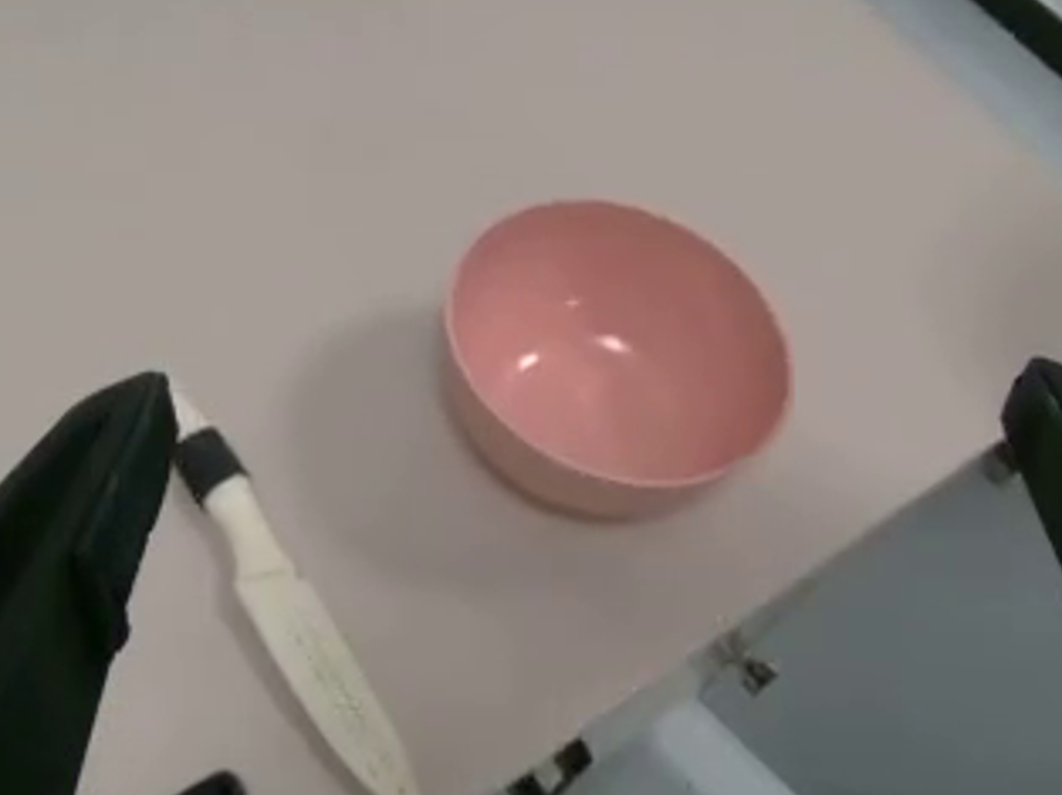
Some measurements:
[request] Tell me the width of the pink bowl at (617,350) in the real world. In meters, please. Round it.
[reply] 0.14 m
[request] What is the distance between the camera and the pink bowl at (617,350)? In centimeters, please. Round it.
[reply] 52 cm
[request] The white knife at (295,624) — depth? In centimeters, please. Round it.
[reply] 42 cm
